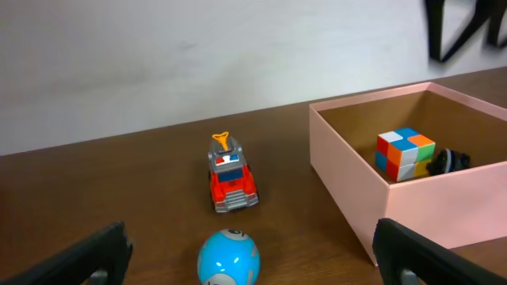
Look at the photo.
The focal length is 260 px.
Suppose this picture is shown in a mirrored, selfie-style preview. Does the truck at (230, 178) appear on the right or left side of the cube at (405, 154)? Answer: right
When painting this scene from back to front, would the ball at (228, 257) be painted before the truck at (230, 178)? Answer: no
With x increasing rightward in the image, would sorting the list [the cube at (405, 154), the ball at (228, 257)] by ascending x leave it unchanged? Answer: no
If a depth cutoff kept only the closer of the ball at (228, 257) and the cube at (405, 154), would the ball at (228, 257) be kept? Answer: yes
